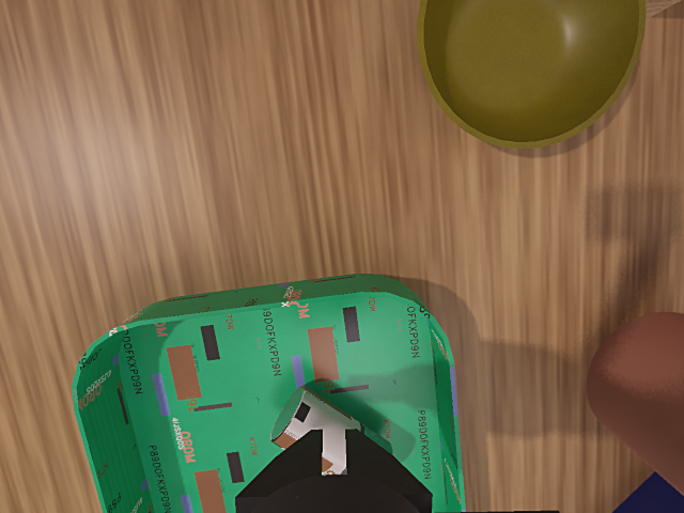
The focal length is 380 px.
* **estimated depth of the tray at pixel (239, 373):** 22 cm
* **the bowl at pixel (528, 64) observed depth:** 19 cm
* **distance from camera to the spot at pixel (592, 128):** 20 cm
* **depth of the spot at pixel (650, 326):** 21 cm
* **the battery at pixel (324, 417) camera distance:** 20 cm
